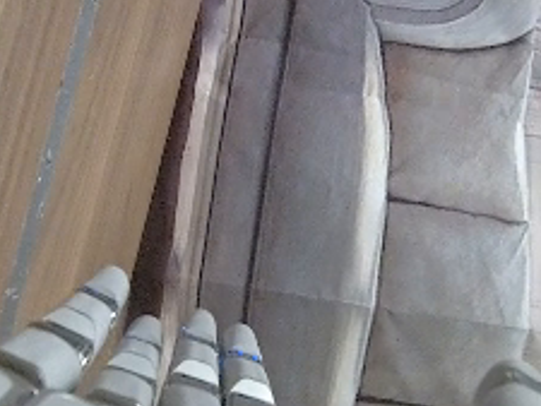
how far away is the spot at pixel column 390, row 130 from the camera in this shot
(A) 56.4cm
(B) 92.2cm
(A)
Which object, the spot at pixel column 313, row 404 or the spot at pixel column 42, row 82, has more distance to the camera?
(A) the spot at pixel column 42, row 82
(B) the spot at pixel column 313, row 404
(B)
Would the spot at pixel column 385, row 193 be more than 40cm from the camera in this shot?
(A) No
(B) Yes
(B)
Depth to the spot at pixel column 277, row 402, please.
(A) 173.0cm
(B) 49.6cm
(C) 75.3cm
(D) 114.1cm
(B)
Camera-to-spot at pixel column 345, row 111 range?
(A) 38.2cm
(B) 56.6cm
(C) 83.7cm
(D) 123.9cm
(B)
